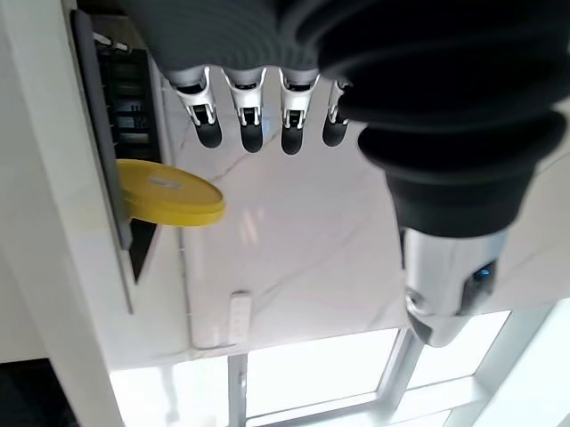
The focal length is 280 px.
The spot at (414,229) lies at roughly 13.0 cm from the camera.
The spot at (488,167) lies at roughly 6.0 cm from the camera.
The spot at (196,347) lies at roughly 88.8 cm from the camera.
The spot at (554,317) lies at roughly 119.6 cm from the camera.
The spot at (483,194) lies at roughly 7.3 cm from the camera.
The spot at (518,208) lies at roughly 9.2 cm from the camera.
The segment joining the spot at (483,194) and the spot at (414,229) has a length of 5.7 cm.
